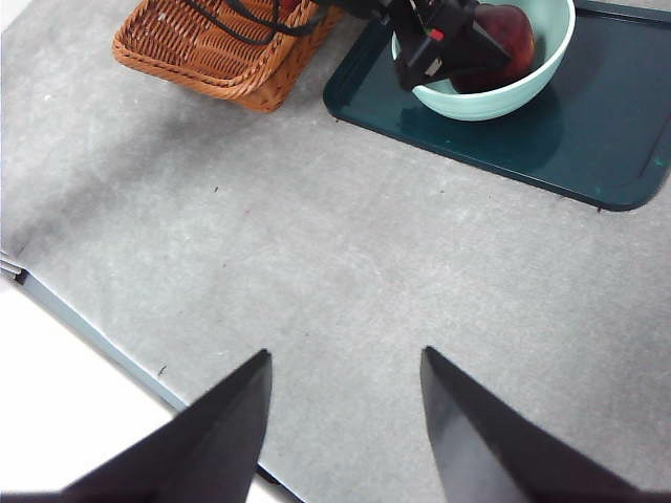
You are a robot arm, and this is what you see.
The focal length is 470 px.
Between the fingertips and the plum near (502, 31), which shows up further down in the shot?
the fingertips
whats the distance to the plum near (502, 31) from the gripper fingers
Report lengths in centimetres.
around 27.8 centimeters
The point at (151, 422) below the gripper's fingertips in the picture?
yes
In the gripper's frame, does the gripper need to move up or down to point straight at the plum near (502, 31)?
up
